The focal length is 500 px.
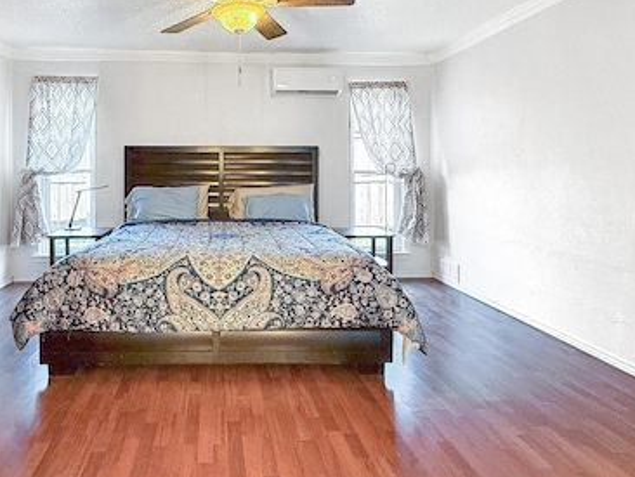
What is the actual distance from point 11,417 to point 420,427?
1.94 meters

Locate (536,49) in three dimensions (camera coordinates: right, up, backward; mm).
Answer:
(1604, 1433, -3932)

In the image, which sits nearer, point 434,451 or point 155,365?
point 434,451

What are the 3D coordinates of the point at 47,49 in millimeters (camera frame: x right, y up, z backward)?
(-2764, 1934, -4583)

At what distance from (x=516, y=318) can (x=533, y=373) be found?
1.16 metres

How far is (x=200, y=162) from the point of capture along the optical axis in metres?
5.06

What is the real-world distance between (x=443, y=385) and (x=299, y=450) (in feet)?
3.57

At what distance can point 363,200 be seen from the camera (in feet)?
18.5

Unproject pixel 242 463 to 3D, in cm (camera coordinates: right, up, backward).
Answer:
(-32, -90, -208)

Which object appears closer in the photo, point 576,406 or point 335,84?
point 576,406

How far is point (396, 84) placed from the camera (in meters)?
5.44

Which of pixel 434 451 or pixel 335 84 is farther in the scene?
pixel 335 84

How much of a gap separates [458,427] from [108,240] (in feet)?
7.96

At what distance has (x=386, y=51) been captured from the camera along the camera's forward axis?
17.3 feet

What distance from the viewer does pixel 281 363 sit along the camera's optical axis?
3.03 metres

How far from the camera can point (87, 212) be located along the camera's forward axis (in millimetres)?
4970

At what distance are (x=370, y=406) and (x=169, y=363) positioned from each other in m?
1.15

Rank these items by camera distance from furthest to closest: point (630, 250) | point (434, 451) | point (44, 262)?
point (44, 262) → point (630, 250) → point (434, 451)

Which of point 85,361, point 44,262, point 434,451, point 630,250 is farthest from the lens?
point 44,262

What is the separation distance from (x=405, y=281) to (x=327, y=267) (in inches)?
111

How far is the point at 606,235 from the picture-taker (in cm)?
345

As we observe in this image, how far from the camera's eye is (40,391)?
2.58 metres

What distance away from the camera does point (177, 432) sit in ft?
7.49
